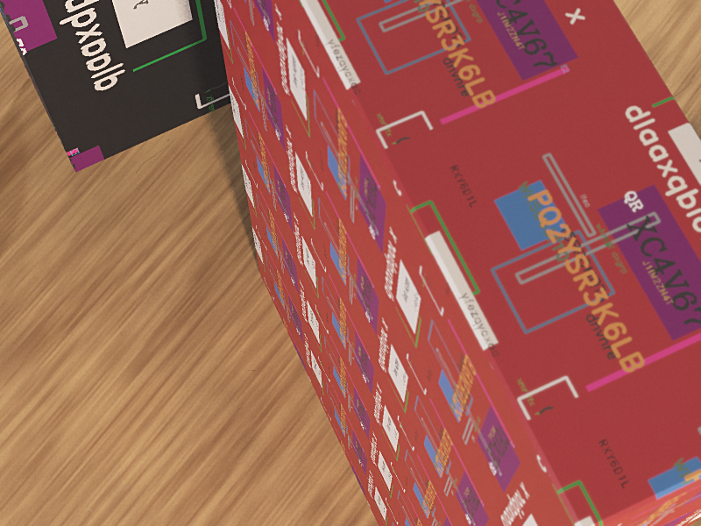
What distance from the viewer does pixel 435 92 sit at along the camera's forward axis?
251mm

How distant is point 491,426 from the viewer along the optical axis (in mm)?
254

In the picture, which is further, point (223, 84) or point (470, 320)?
point (223, 84)

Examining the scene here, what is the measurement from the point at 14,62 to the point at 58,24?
0.425 feet

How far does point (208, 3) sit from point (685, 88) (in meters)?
0.222

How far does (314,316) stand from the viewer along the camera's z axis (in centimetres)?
44.7

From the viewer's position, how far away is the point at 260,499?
533 mm

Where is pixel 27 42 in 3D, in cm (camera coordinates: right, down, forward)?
(-11.6, -7.9, 48.3)

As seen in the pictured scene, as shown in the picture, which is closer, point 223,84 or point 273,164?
point 273,164

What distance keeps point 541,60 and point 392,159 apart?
35 mm

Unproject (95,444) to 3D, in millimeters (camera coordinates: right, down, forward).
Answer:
(-103, 73, 541)

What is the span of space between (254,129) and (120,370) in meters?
0.188

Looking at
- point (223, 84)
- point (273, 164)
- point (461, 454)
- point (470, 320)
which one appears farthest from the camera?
point (223, 84)

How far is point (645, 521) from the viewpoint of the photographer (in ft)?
0.849

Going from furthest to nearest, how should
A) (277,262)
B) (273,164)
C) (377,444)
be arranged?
(277,262), (377,444), (273,164)

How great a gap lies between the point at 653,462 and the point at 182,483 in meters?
0.335

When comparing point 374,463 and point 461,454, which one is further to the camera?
point 374,463

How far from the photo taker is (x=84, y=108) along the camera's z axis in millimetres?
541

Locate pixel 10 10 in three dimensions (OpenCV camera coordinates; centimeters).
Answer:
(-11.7, -8.7, 46.1)

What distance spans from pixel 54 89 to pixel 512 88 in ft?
1.002

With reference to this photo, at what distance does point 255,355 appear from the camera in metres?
0.555

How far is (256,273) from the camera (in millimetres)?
568

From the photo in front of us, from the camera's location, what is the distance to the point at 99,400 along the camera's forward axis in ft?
1.797
